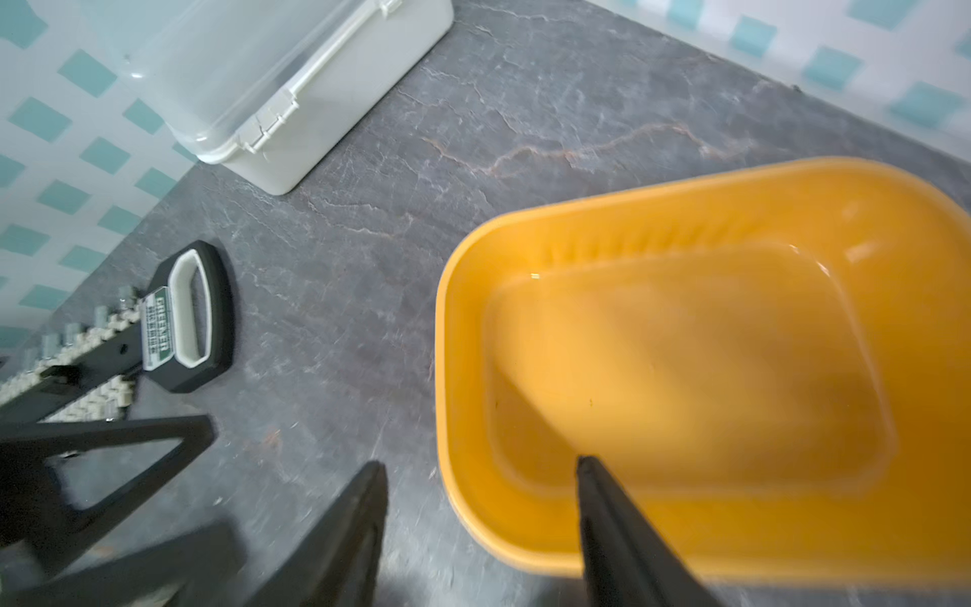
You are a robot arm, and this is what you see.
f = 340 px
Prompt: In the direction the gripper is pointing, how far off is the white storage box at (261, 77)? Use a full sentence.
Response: Ignoring sideways offset, the white storage box is ahead of the fingertips along the tool axis by 24.4 centimetres.

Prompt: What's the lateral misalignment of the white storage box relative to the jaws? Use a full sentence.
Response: The left/right gap between the gripper fingers and the white storage box measures 17.3 centimetres left.

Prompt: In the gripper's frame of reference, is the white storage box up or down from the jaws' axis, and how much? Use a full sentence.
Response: The vertical component of the white storage box's offset from the gripper axis, in the wrist image, is 11.1 centimetres up.

